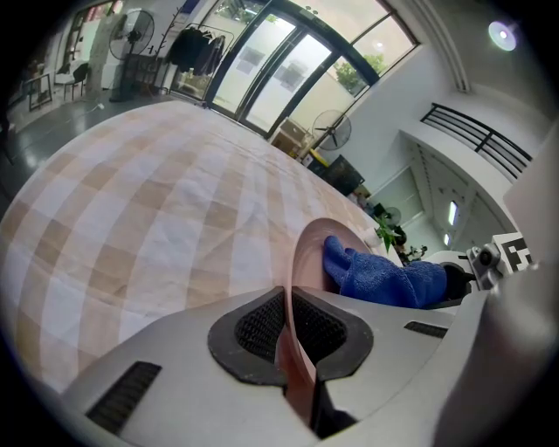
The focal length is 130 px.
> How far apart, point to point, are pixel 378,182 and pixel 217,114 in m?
around 4.47 m
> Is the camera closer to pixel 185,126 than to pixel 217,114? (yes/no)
yes
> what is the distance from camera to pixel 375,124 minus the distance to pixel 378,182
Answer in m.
around -1.18 m
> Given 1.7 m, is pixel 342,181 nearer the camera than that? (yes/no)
no
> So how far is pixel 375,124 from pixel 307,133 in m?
around 1.56 m
